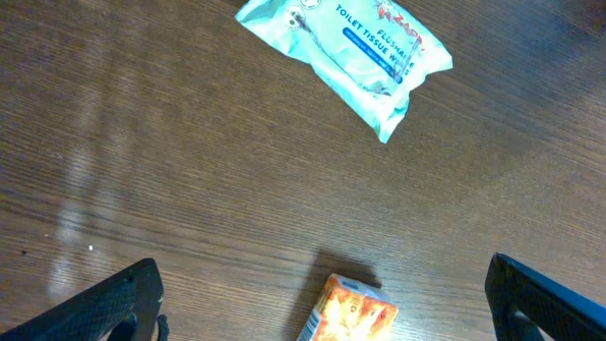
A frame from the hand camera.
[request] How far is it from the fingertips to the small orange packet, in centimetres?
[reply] 16.0 cm
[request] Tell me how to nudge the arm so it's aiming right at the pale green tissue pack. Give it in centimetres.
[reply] 0.0 cm right; 6.0 cm up
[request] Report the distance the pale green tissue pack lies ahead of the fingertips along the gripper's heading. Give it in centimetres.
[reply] 14.2 cm
